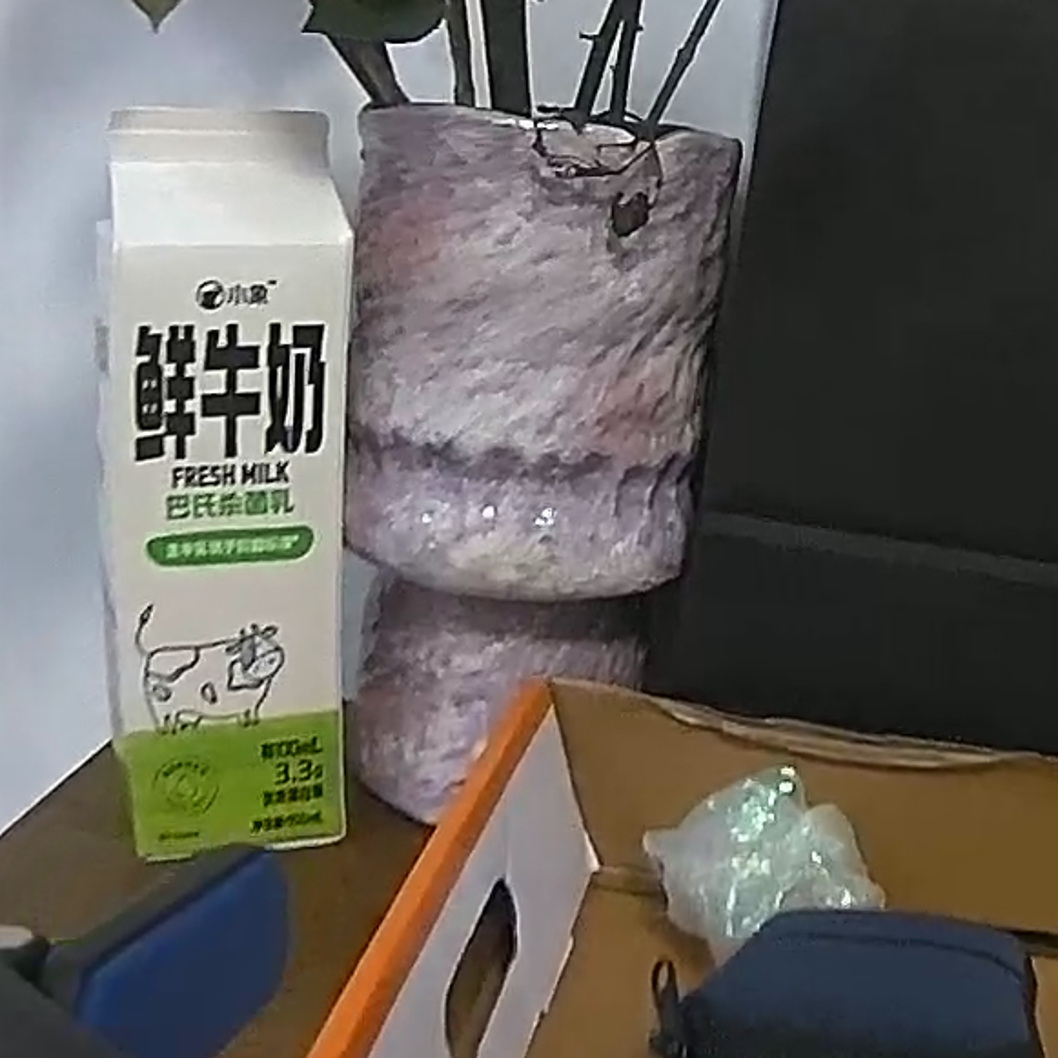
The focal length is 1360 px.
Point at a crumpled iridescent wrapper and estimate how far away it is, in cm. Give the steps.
Position in the image: (758, 853)
Edges: (666, 902), (851, 825)
Span in the image = √((851 - 666)² + (902 - 825)²) = 200 px
Actual span ≈ 5.8 cm
Depth = focal length × actual span / span in the image = 1360 × 5.8 / 200 = 39.4 cm
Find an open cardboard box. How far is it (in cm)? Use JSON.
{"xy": [1022, 791], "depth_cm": 40.7}
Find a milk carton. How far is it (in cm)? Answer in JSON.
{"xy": [228, 510], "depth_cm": 38.0}
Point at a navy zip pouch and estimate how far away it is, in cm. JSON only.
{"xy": [854, 1017], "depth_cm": 23.4}
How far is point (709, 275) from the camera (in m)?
0.41
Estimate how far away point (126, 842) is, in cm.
40.7
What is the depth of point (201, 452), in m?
0.37
